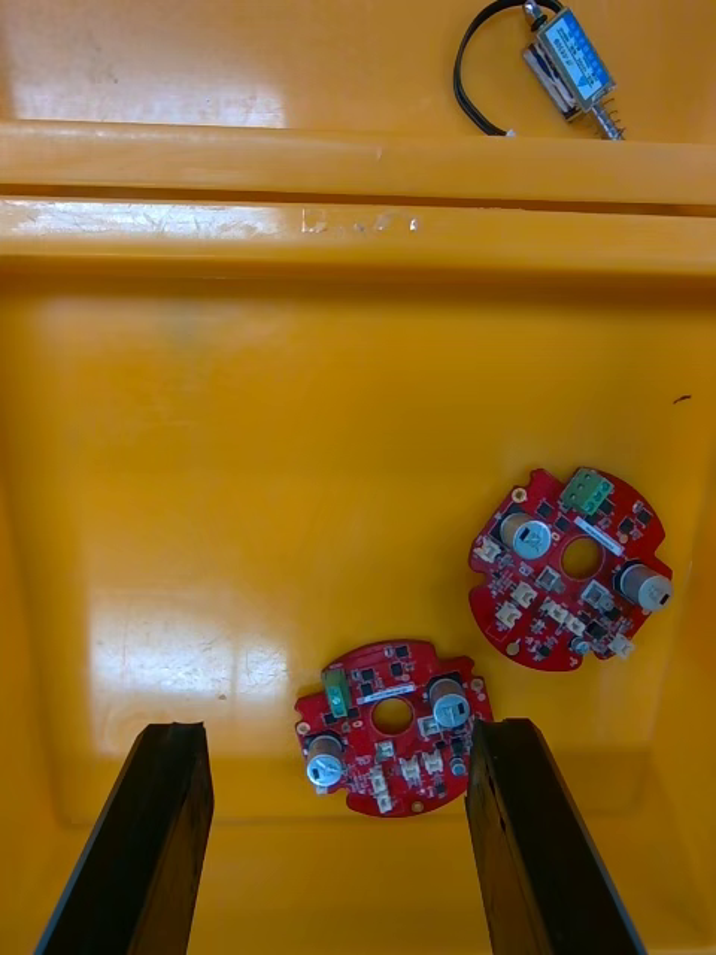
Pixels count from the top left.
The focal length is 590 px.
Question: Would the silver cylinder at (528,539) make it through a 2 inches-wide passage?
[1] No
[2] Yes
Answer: 2

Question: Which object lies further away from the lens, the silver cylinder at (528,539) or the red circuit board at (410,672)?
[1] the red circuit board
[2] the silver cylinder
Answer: 1

